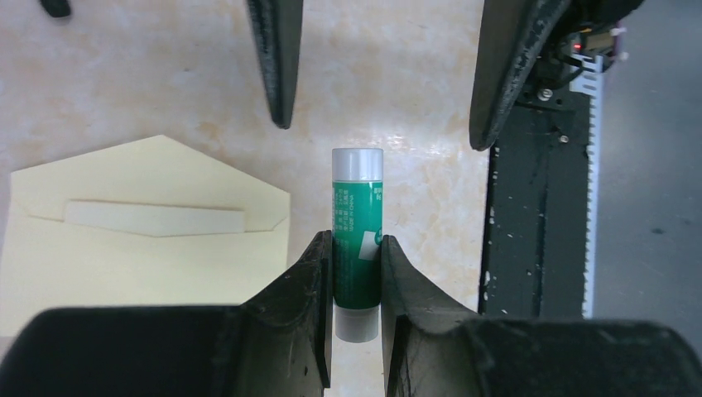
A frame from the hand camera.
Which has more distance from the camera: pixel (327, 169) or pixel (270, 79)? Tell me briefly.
Depth comparison of pixel (270, 79) and pixel (327, 169): the farther is pixel (327, 169).

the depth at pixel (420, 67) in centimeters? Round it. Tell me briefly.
Pixel (420, 67) appears at a camera distance of 37 centimeters.

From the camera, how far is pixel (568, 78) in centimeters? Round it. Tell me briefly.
Relative to the camera, pixel (568, 78) sits at a depth of 38 centimeters.

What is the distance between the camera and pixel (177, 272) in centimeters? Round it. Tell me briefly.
Relative to the camera, pixel (177, 272) sits at a depth of 30 centimeters.

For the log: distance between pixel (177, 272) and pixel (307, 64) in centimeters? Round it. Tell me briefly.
The straight-line distance between pixel (177, 272) and pixel (307, 64) is 22 centimeters.

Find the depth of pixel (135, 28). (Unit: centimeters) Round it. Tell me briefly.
The camera sees pixel (135, 28) at a depth of 31 centimeters.

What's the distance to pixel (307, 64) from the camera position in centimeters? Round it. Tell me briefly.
The distance between the lens and pixel (307, 64) is 34 centimeters.

